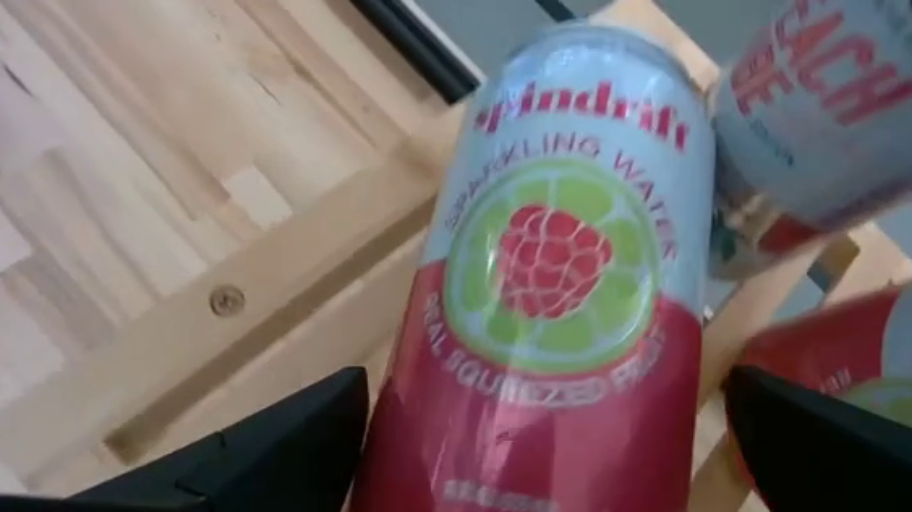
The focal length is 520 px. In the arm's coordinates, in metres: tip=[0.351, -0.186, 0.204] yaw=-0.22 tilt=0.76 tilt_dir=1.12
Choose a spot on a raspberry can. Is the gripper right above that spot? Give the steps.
Raspberry can: pixel (909, 350)
Where the gripper would land: (553, 382)
Gap right in the picture ≈ 0.076 m
Gap up in the picture ≈ 0.008 m
Picture right, in the arm's axes = (cos(yaw), sin(yaw)) = (cos(-0.22), sin(-0.22)) = (0.976, -0.218)
Picture up, in the arm's axes = (-sin(yaw), cos(yaw)) = (0.218, 0.976)
Move = gap right · picture right + gap up · picture up = 0.076 · (0.976, -0.218) + 0.008 · (0.218, 0.976) = (0.076, -0.009) m
Goal = tip + move = (0.351, -0.186) + (0.076, -0.009) = (0.427, -0.195) m
Distance to move = √(0.076² + (-0.009)²) = 0.077 m
Lined up (within 0.02 m)? 0.077 ≥ 0.02, so no
